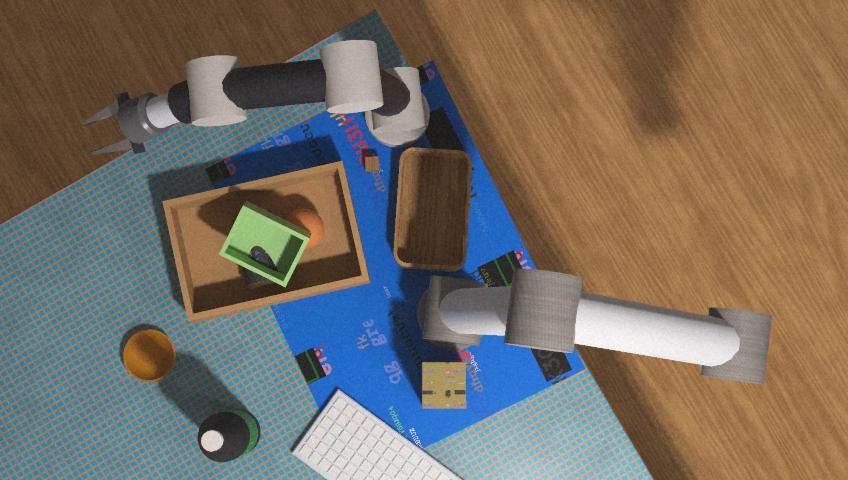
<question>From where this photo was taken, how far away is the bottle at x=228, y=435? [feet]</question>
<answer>7.1</answer>
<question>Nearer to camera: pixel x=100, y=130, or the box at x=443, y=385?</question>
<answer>box at x=443, y=385</answer>
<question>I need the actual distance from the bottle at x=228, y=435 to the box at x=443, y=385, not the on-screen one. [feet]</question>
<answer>1.1</answer>
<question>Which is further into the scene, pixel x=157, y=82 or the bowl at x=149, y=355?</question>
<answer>pixel x=157, y=82</answer>
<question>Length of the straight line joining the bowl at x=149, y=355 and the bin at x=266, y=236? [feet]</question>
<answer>0.9</answer>
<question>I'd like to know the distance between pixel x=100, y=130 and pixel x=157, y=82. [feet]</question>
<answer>0.6</answer>
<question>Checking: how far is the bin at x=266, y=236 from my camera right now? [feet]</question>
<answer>7.8</answer>
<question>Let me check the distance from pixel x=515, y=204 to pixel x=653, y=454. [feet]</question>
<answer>2.1</answer>
